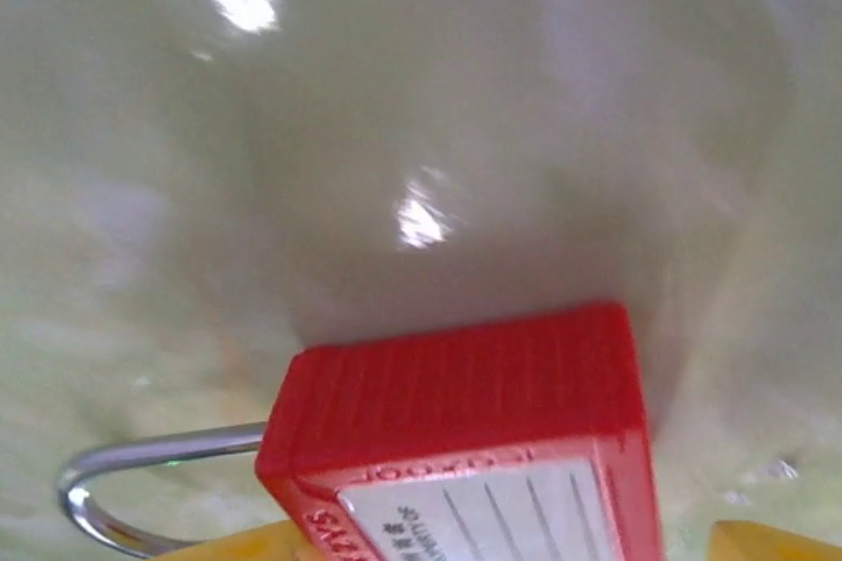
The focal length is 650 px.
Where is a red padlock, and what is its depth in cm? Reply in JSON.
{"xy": [468, 465], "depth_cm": 7.3}
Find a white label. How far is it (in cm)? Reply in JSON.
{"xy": [527, 522], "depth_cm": 8.0}
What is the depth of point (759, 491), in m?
0.110
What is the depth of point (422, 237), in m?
0.075
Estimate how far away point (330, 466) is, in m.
0.074
